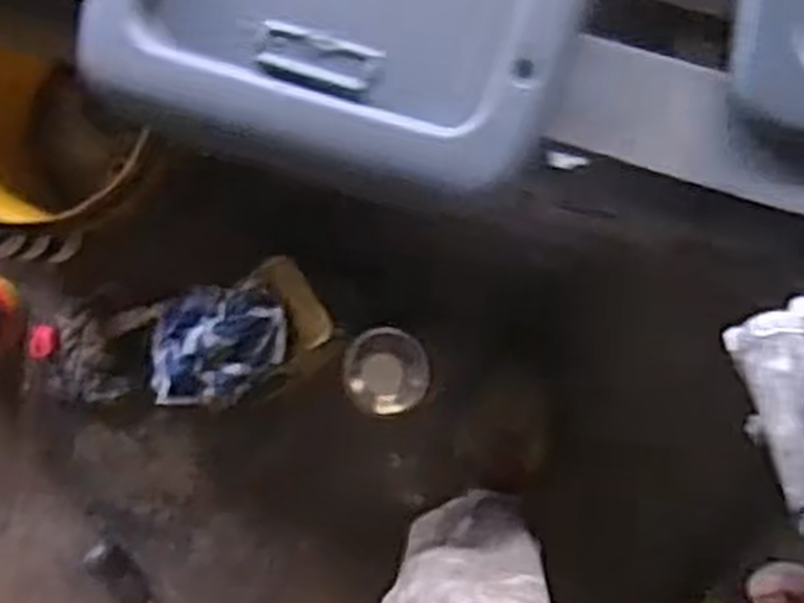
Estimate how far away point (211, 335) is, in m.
1.070
